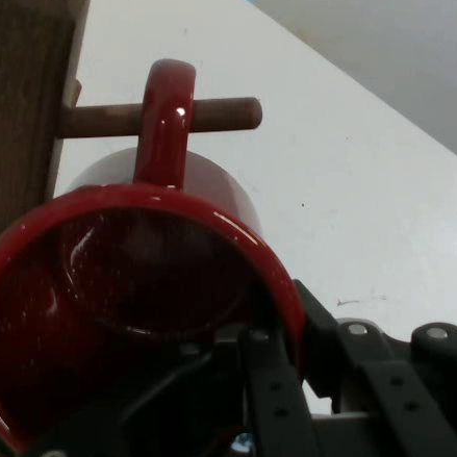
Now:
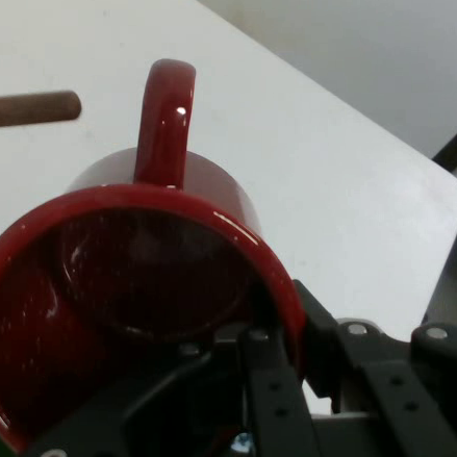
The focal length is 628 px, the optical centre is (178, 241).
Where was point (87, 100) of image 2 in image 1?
hidden
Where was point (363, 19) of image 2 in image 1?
[434, 45]
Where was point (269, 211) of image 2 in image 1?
[342, 237]
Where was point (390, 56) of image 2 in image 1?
out of view
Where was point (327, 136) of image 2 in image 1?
[402, 163]
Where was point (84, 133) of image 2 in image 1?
hidden
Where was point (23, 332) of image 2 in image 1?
moved
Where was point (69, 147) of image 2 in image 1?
hidden
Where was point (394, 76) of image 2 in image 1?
out of view
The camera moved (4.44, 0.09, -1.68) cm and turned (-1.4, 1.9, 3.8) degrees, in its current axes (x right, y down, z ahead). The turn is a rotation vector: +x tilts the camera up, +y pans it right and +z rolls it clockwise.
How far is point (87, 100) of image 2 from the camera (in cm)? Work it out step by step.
In image 1: hidden, so can't triangulate
Estimated depth ~ 61.1 cm
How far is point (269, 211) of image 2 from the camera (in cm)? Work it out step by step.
In image 1: (342, 237)
Lens distortion: small
Corrected for the turn = (342, 237) rotated by (1.4, -1.9, -3.8) degrees = (319, 212)
Shift in x = 319 - 269 = 50 px
Pixels from centre = 319 - 178 = 141 px
Depth = (focal length * move right - pixels from centre * move ahead) / shift = (628 * 4.44 - 141 * (-1.68)) / 50 = (2788.32 - (-236.88)) / 50 = 3025.2 / 50 = 60.5 cm
